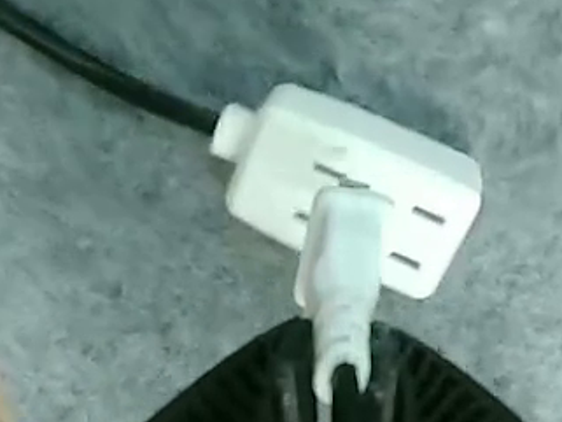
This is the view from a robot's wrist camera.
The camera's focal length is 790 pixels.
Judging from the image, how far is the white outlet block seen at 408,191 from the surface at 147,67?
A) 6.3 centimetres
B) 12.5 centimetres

A) 6.3 centimetres

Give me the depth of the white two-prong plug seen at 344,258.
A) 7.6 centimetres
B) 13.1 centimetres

B) 13.1 centimetres

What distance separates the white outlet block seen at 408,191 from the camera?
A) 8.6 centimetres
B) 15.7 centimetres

B) 15.7 centimetres

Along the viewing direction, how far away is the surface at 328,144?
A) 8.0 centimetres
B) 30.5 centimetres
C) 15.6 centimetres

C) 15.6 centimetres

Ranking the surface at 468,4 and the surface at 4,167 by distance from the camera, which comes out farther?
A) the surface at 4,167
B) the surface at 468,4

A) the surface at 4,167

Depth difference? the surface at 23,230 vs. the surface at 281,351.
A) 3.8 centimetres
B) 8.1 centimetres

B) 8.1 centimetres

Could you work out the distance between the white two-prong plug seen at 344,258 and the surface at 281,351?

2.2 centimetres

